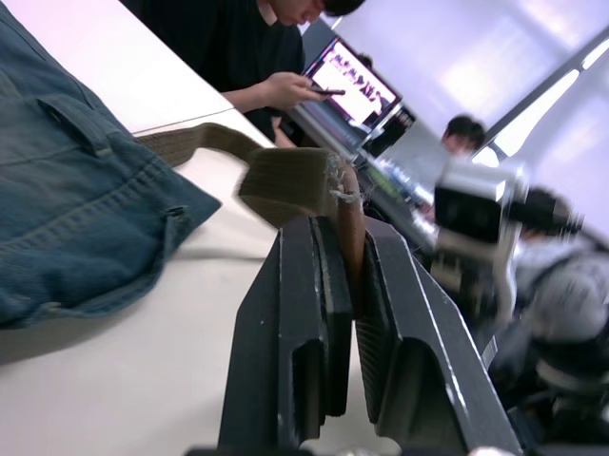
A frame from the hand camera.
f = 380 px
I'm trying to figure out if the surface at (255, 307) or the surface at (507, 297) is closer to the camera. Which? the surface at (255, 307)
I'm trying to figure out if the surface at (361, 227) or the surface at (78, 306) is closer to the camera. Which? the surface at (361, 227)
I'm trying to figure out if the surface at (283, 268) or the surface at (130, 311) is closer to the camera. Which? the surface at (283, 268)
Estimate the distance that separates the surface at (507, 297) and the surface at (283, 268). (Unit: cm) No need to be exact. 21 cm
